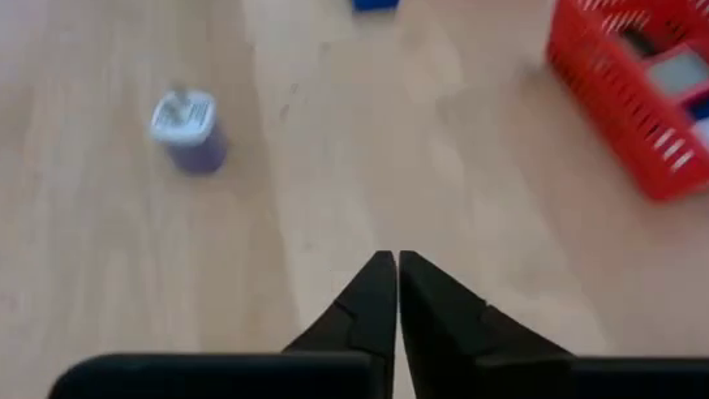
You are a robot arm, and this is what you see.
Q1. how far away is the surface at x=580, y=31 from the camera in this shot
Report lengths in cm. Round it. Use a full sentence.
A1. The distance from the camera to the surface at x=580, y=31 is 25 cm.

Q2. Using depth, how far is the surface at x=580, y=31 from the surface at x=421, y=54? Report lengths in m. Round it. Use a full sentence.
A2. Taking depth into account, the surface at x=580, y=31 and the surface at x=421, y=54 are 0.10 m apart.

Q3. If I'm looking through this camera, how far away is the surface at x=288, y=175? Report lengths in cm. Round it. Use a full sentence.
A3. The distance from the camera to the surface at x=288, y=175 is 24 cm.

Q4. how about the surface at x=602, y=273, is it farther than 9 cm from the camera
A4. Yes.

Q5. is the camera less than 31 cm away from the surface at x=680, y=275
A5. Yes.

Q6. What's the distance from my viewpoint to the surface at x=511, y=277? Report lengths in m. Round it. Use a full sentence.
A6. Measured from the camera, the surface at x=511, y=277 is 0.22 m away.

